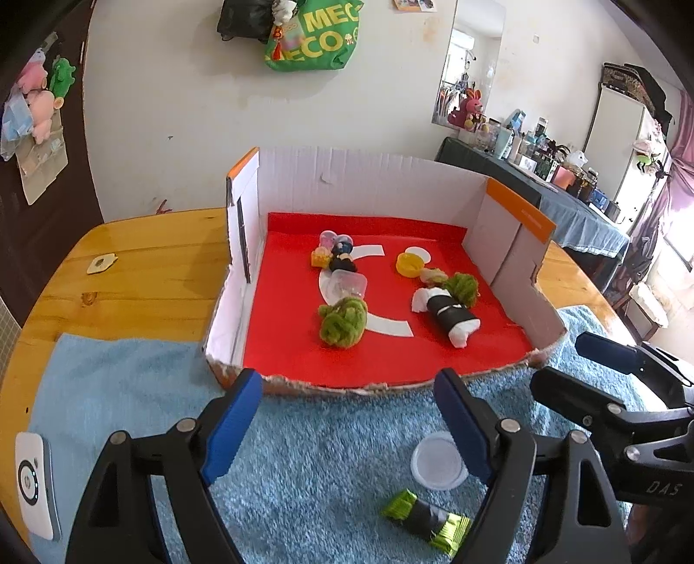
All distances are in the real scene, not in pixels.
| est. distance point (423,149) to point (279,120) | 27.9 inches |
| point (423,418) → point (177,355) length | 7.5 inches |
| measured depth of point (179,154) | 35.5 inches |
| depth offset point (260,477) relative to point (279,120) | -31.3 inches |
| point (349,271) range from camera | 9.5 inches |
